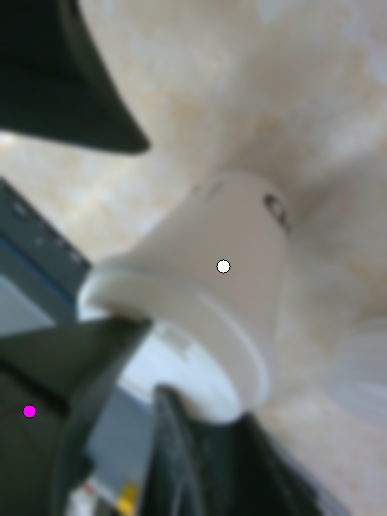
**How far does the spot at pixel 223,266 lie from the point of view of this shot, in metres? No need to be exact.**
about 0.14 m

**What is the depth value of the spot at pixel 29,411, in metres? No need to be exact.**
about 0.07 m

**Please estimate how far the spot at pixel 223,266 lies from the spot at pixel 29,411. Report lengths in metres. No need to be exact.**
about 0.09 m

